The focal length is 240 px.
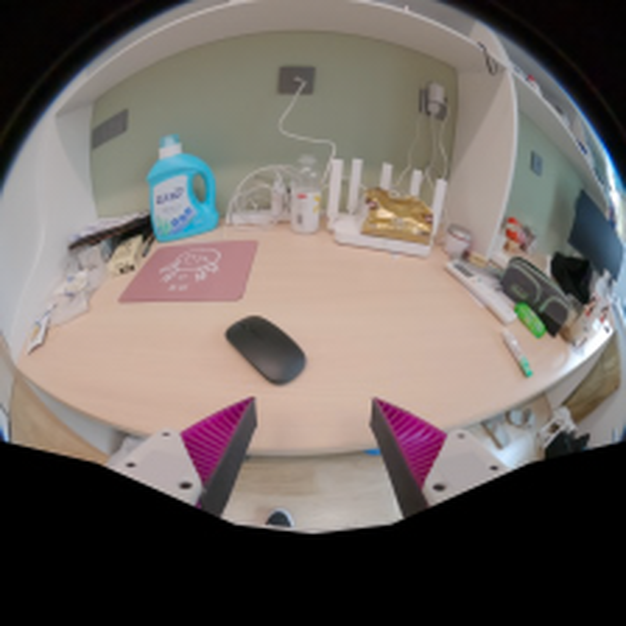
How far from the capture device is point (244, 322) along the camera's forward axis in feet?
1.00

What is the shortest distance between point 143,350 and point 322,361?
0.25 meters

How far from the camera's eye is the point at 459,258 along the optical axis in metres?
0.51

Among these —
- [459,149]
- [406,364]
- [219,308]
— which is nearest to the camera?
[406,364]

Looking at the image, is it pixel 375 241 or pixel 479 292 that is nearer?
pixel 479 292

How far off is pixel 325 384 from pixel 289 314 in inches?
4.86

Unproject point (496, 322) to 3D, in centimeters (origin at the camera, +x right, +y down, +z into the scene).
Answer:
(33.7, 2.0, 35.7)

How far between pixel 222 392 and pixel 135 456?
18.5cm

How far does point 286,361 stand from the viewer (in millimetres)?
268

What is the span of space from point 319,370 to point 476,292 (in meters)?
0.35

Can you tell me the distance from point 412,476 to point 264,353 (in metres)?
0.22

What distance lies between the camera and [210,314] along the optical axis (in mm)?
341

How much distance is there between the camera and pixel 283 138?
1.657 ft

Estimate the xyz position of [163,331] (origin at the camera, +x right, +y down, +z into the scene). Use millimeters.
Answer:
(-219, 28, 309)

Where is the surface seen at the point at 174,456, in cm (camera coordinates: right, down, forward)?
(-5.9, 6.1, 7.6)

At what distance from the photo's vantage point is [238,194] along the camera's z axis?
599 mm

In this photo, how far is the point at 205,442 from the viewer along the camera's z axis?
0.10 meters

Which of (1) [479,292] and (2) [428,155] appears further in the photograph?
(2) [428,155]

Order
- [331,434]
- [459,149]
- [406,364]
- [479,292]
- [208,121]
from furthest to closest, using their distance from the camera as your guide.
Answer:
[459,149]
[208,121]
[479,292]
[406,364]
[331,434]

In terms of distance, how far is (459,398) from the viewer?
0.817ft

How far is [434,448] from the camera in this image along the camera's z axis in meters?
0.09

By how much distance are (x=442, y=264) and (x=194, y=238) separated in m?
0.60

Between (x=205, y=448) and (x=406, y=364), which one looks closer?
(x=205, y=448)
